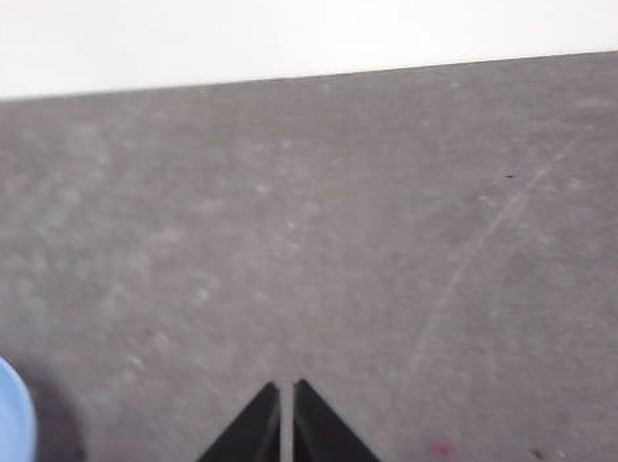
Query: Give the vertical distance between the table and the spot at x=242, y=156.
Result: about 0.0 cm
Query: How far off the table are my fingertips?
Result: about 11.8 cm
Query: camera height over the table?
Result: about 21.2 cm
